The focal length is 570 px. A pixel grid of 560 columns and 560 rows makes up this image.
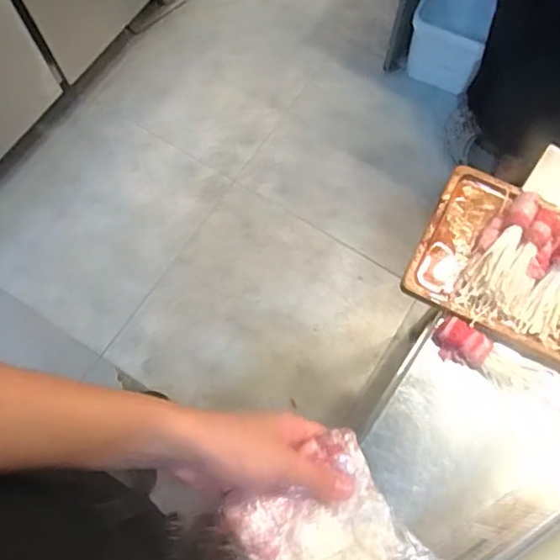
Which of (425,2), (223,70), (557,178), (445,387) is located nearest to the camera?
(445,387)

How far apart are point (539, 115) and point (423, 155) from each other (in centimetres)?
32.8

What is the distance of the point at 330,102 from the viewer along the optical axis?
1.682 metres

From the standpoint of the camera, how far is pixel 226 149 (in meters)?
1.636

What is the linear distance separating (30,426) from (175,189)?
127.4cm

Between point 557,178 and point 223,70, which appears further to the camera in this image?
point 223,70

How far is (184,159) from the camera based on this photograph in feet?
5.330

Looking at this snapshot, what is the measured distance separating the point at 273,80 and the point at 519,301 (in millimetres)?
1251

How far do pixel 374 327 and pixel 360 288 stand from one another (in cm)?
11.3

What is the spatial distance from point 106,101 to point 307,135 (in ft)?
1.888

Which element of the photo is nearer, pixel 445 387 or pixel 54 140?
pixel 445 387

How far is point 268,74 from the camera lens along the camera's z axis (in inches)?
66.36

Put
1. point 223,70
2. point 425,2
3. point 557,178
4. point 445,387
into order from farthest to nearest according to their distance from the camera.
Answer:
point 223,70
point 425,2
point 557,178
point 445,387

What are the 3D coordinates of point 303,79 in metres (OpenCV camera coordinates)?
(0.072, -0.600, 1.695)

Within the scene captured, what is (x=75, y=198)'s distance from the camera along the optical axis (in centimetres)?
156.6

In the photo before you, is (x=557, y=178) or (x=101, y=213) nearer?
(x=557, y=178)

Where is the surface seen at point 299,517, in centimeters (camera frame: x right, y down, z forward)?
(1.6, 19.0, 45.3)

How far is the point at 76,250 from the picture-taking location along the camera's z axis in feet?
5.055

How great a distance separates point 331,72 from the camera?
67.23 inches

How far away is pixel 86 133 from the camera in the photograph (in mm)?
1591

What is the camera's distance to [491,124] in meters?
1.456

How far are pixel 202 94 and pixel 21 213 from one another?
0.606m

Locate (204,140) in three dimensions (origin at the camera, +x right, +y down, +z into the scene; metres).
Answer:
(-0.217, -0.401, 1.632)
